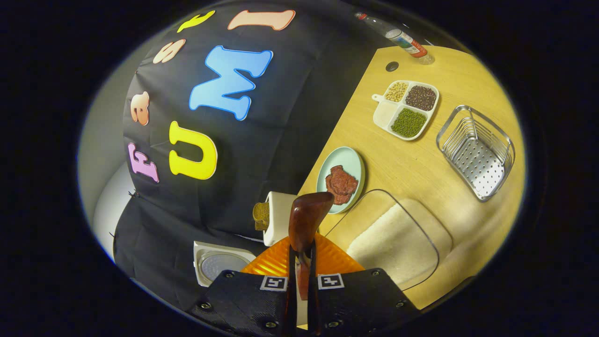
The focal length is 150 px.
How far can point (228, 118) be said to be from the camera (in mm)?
551

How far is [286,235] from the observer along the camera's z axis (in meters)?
0.424

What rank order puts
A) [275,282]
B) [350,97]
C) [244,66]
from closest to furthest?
[275,282], [244,66], [350,97]

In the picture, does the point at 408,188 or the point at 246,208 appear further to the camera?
the point at 246,208

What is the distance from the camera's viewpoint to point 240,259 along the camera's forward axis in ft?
1.315

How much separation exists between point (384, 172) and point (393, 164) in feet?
0.107

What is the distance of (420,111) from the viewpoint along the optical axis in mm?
207

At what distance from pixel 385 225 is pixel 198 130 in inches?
30.81

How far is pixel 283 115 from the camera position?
1.875ft

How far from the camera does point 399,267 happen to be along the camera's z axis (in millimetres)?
169

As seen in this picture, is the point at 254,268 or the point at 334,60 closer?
the point at 254,268

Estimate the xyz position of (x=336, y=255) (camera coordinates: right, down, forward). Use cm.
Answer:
(2.8, 7.2, 9.6)

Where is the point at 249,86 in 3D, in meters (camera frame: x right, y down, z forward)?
(-0.200, -0.382, 0.486)

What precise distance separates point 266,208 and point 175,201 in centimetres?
70.1

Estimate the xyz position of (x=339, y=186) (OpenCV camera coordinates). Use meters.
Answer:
(0.115, 0.050, 0.428)

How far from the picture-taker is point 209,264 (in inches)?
13.20

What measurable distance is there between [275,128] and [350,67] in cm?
44.5

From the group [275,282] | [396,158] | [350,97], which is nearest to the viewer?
[275,282]

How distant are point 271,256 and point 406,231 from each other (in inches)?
9.49

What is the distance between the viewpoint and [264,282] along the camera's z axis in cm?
6.0

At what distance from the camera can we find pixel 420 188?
0.208 metres

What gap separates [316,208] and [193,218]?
1.028m
